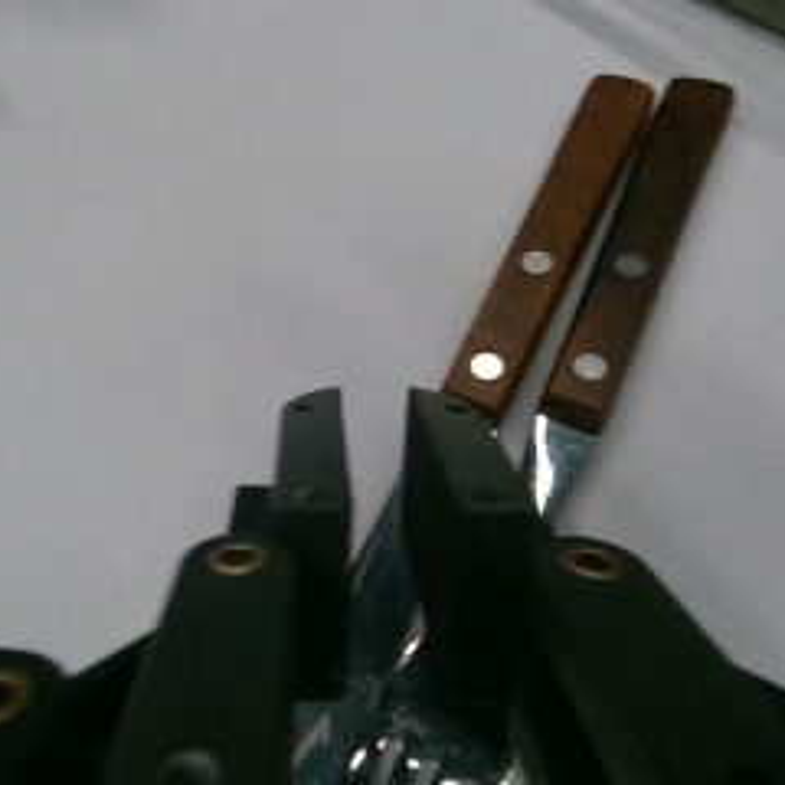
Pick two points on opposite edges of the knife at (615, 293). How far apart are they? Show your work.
True size ≈ 1.3 cm
Opposite edges: (587, 282), (648, 306)
Size in pixels = √((648 - 587)² + (306 - 282)²) = 66 px
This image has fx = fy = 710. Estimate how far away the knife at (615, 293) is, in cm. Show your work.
Depth = focal length · true size / size in pixels = 710 · 1.3 / 66 = 14.0 cm
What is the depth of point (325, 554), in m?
0.077
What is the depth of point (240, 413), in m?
0.155
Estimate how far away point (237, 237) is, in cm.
17.9
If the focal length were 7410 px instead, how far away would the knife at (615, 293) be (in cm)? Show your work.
Depth = focal length · true size / size in pixels = 7410 · 1.3 / 66 = 146.0 cm
